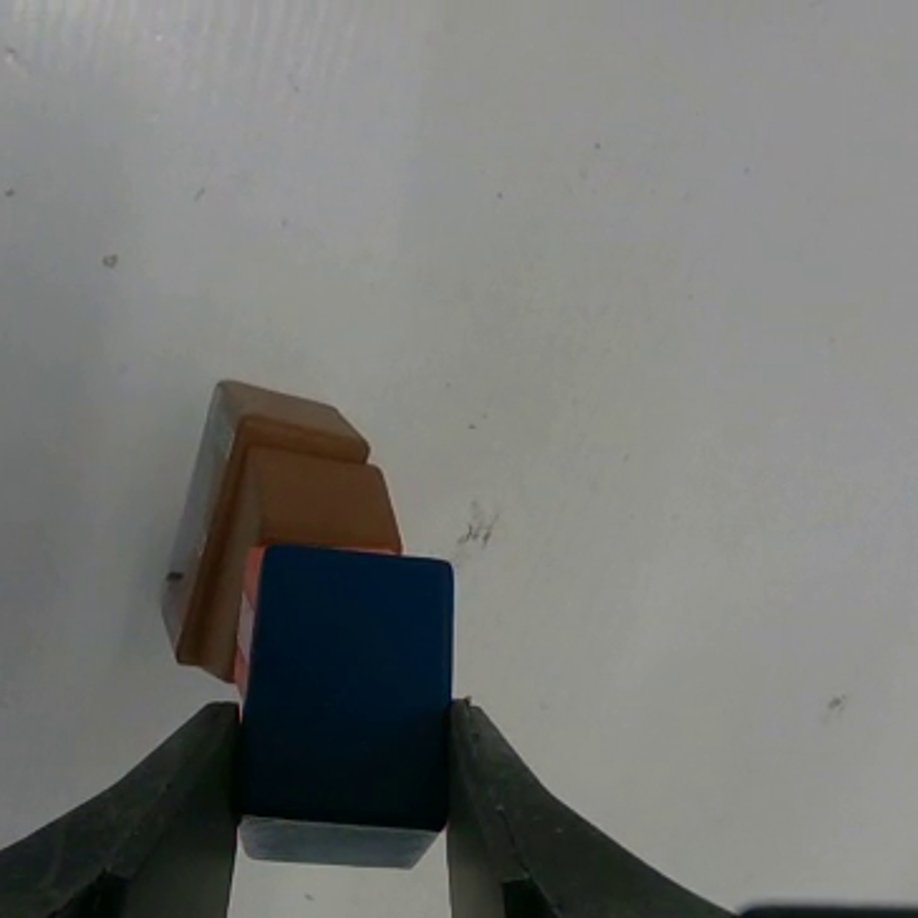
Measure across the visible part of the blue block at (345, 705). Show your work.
True span ≈ 2.8 cm
Opposite edges: (246, 702), (447, 710)
Span in pixels = √((447 − 246)² + (710 − 702)²) = 201 px
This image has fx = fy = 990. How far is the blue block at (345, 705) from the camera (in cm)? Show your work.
Depth = focal length × true span ÷ span in pixels = 990 × 2.8 ÷ 201 = 13.8 cm
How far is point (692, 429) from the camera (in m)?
0.274
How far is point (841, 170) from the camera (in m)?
0.251
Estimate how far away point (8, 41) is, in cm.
18.4
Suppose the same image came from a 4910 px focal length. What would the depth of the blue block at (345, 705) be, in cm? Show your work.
Depth = focal length × true span ÷ span in pixels = 4910 × 2.8 ÷ 201 = 68.4 cm
